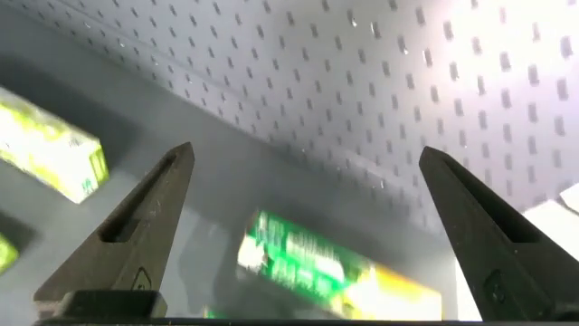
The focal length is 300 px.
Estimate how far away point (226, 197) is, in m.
0.341
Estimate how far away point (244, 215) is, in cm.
33.4
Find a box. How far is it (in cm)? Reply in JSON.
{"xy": [51, 149], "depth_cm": 23.8}
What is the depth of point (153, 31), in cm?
34.4
